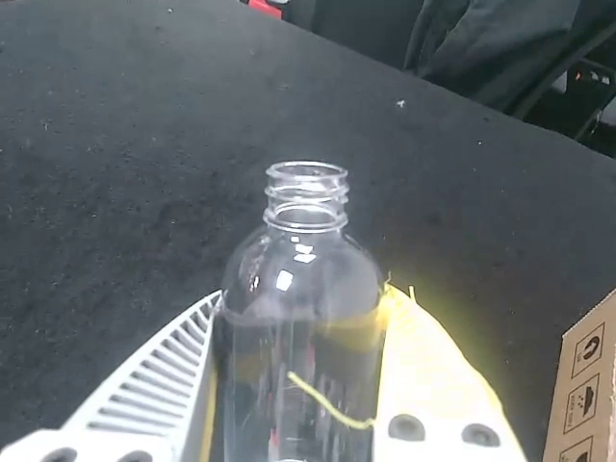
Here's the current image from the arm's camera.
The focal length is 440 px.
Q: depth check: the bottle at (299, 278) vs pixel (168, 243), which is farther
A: The farther one is pixel (168, 243).
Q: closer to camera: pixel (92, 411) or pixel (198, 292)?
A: Pixel (92, 411) sits closer.
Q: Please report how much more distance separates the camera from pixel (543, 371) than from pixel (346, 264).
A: 126mm.
